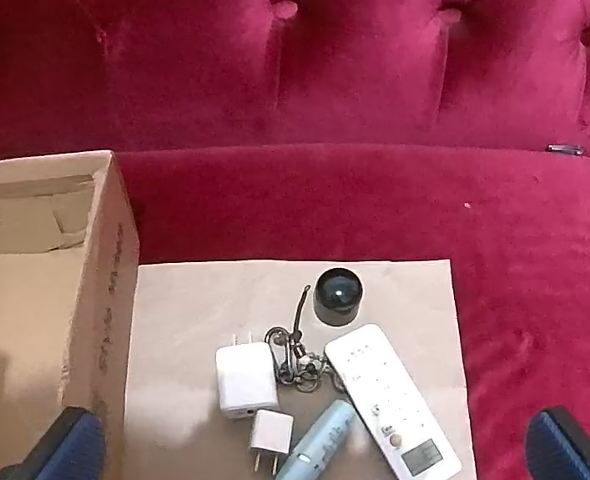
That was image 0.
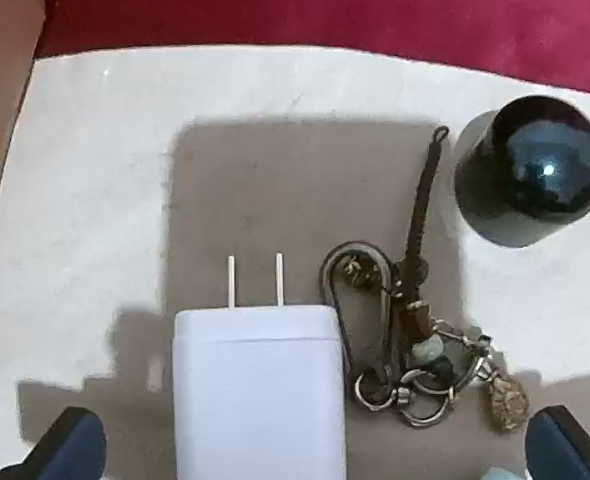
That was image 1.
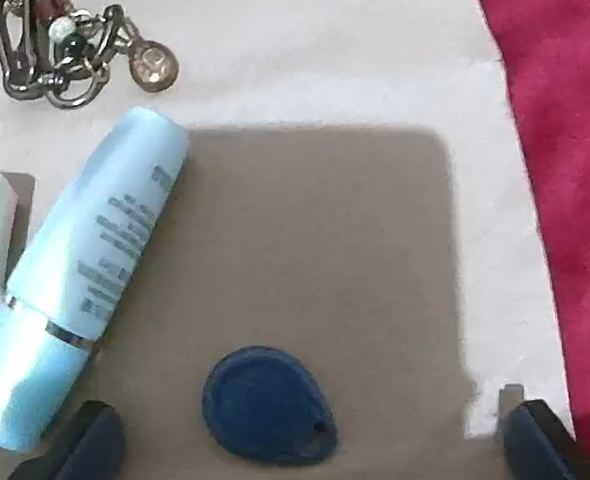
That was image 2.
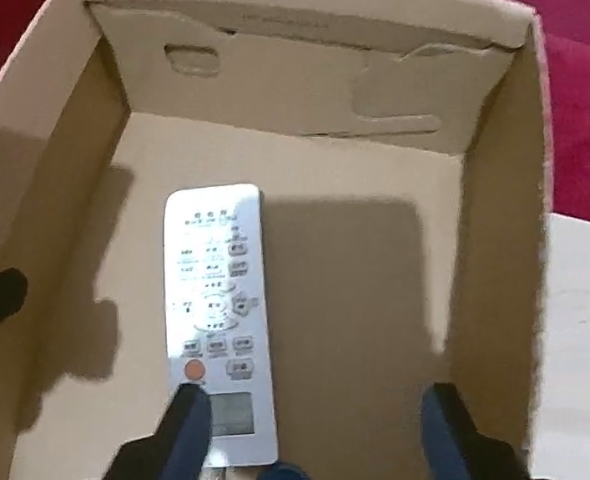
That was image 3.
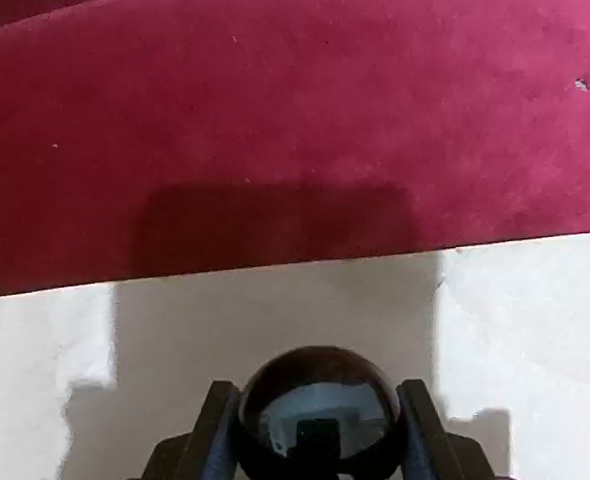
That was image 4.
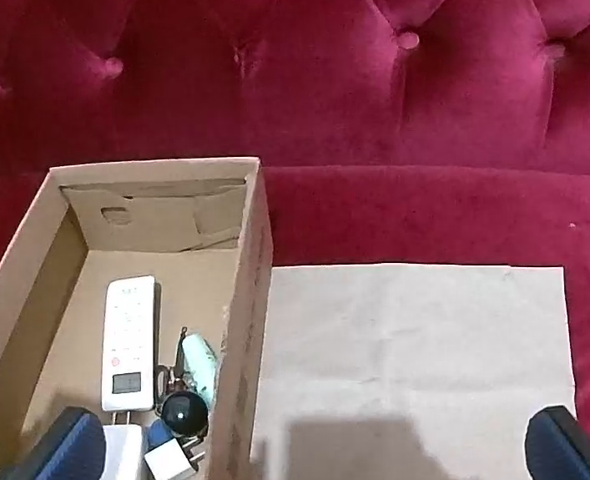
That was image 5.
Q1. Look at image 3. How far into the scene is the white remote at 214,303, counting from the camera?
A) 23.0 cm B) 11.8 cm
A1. A)

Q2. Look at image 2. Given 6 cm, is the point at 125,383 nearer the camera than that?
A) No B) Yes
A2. A)

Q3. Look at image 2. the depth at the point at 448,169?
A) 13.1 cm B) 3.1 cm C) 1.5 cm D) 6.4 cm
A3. A)

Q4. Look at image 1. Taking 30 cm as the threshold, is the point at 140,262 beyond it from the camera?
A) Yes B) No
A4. B)

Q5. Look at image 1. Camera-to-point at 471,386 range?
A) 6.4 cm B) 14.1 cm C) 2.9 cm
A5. B)

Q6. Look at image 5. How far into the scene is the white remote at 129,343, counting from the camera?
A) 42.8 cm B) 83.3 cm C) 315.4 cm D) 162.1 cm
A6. A)

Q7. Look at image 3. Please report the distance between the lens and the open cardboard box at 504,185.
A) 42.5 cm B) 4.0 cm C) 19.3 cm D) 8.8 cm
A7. C)

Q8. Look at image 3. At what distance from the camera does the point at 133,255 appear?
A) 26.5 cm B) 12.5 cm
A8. A)

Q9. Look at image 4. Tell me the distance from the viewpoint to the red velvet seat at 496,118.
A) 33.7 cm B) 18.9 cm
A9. B)

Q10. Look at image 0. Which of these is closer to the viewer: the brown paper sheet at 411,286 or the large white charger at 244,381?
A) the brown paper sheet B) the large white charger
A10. B)

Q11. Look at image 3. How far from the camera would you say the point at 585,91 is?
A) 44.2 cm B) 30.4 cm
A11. B)

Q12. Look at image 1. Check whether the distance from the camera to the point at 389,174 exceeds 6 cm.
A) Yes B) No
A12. A)

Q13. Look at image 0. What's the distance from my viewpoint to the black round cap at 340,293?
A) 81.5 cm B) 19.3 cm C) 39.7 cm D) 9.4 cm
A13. C)

